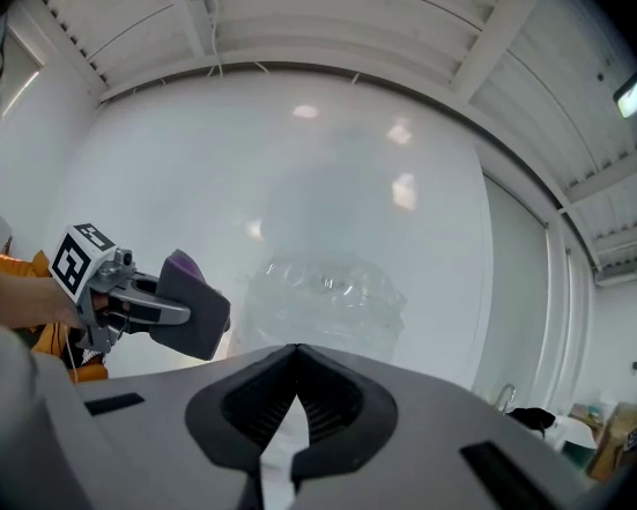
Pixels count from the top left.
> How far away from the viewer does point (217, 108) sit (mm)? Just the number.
797
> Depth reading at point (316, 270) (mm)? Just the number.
638
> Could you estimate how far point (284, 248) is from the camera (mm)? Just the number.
650
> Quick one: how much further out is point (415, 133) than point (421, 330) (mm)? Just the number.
240
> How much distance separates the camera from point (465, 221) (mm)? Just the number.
762
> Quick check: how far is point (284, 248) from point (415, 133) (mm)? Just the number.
1025
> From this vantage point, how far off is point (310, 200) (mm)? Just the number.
701
